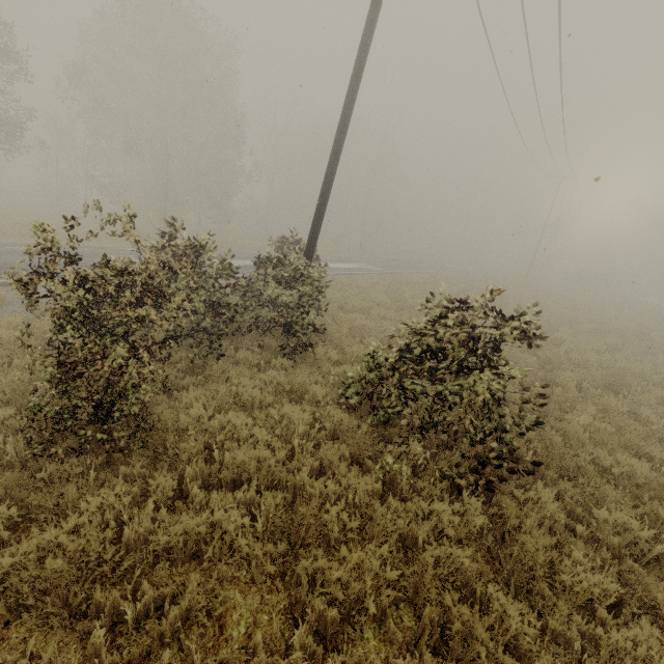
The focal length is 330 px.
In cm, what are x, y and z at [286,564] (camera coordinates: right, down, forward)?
(-50, 260, 370)

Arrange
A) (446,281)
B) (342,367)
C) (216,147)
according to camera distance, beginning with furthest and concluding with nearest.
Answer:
(216,147)
(446,281)
(342,367)

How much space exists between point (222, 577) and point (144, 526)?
97 centimetres

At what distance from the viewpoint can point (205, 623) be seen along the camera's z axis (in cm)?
307

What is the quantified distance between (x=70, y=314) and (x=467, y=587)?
16.7 feet

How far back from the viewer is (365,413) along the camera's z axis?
6.29 meters

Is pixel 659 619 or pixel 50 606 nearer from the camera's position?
pixel 50 606

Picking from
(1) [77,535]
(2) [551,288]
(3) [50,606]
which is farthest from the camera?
(2) [551,288]

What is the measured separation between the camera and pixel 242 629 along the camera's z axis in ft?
10.1

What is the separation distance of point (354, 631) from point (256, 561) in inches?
43.9

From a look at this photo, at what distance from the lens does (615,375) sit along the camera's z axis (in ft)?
34.4

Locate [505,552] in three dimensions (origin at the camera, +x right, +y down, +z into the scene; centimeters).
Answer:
(201, 255, 384)

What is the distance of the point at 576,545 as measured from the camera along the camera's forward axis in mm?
4223

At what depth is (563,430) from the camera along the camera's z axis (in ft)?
21.7

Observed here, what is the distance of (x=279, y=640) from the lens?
304cm

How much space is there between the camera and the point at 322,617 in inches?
121

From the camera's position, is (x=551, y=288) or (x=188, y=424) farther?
(x=551, y=288)

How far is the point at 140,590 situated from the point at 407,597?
8.78 ft

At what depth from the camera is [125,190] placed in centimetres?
3092

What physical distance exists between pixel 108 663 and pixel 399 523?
2977 mm

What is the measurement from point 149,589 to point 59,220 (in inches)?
1136

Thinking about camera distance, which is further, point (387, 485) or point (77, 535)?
point (387, 485)
